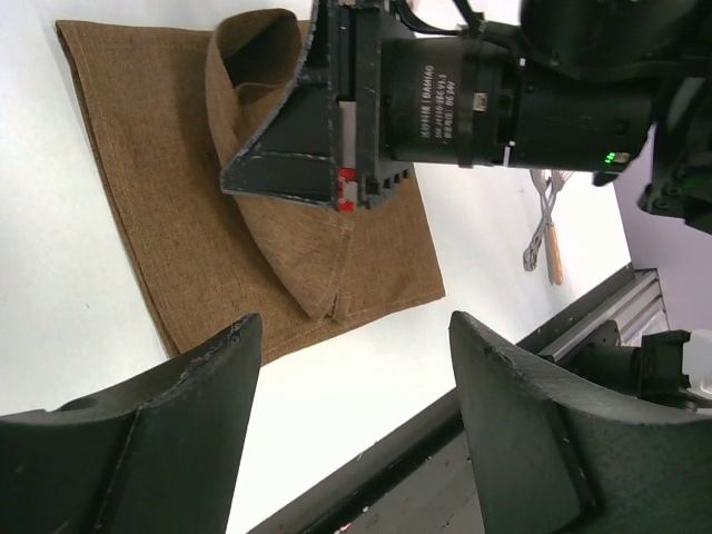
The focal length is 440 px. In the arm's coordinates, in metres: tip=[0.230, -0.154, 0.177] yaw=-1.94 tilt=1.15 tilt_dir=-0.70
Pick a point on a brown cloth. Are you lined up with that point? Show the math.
Brown cloth: at (216, 258)
Where the gripper would land if lowered straight down: (201, 326)
Offset right in the picture: about 0.007 m
Offset up in the picture: about 0.046 m
Picture right, in the arm's axes = (cos(yaw), sin(yaw)) = (cos(-1.94), sin(-1.94)) = (-0.361, -0.933)
Picture up, in the arm's axes = (-sin(yaw), cos(yaw)) = (0.933, -0.361)
Move = offset right * picture right + offset up * picture up = 0.007 * (-0.361, -0.933) + 0.046 * (0.933, -0.361) = (0.040, -0.023) m
Target = tip + move = (0.230, -0.154) + (0.040, -0.023) = (0.270, -0.177) m
Length of the move = sqrt(0.040^2 + (-0.023)^2) = 0.046 m
Lined up (within 0.02 m)? 0.046 >= 0.02, so no
